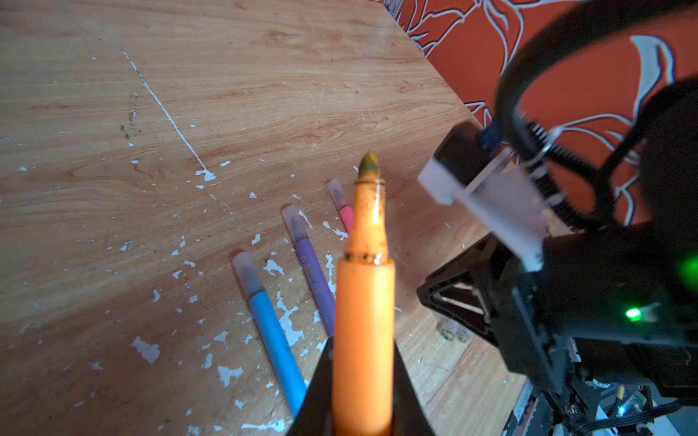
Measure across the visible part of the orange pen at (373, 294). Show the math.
Actual size ≈ 1.4 cm
Edges: (336, 293), (394, 295)
Size in pixels = sqrt((394 - 336)^2 + (295 - 293)^2) = 58 px
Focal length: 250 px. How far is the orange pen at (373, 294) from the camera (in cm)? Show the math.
Distance = focal length * actual size / size in pixels = 250 * 1.4 / 58 = 6.0 cm
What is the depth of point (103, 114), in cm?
22.4
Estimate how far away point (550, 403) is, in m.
0.277
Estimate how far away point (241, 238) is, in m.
0.224
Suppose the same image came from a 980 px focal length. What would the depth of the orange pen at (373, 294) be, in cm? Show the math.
Distance = focal length * actual size / size in pixels = 980 * 1.4 / 58 = 23.7 cm
